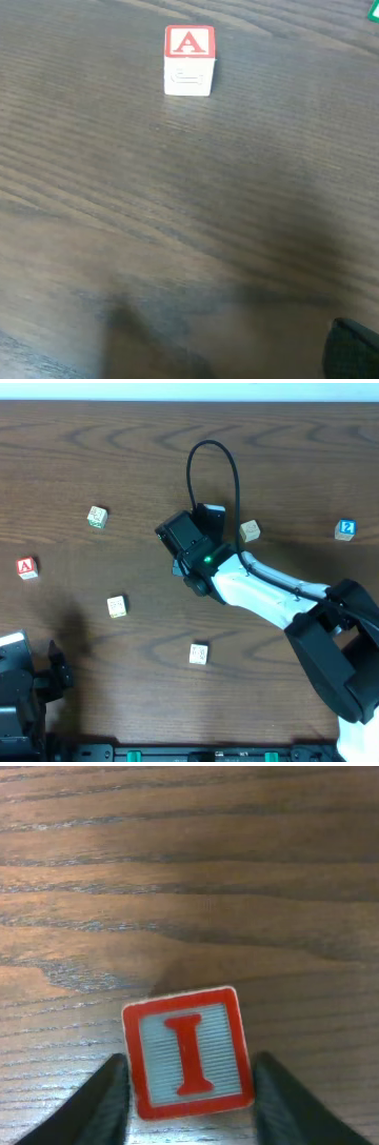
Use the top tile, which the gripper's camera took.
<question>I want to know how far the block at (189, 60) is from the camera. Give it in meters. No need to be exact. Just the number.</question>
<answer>0.22</answer>
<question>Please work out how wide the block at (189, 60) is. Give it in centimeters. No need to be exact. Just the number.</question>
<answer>3</answer>
